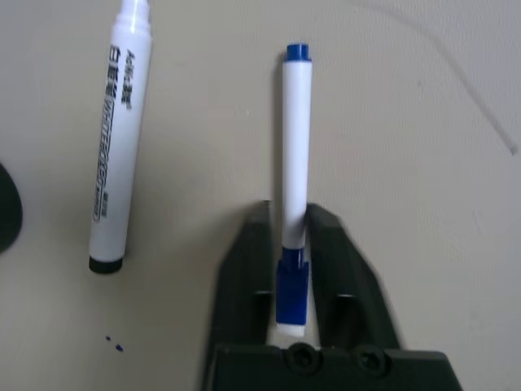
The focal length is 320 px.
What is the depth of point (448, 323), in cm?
14.2
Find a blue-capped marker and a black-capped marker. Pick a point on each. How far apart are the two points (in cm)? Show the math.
Blue-capped marker: pixel (295, 186), depth ≈ 12.7 cm
Black-capped marker: pixel (119, 130), depth ≈ 12.5 cm
Offset in the image plane ≈ 7.2 cm
Depth offset = 12.7 - 12.5 = 0.2 cm
Distance = √(offset in the image plane² + depth offset²) = √(7.2² + 0.2²) = 7.2 cm
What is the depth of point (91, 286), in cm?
16.6
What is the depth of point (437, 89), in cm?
11.4
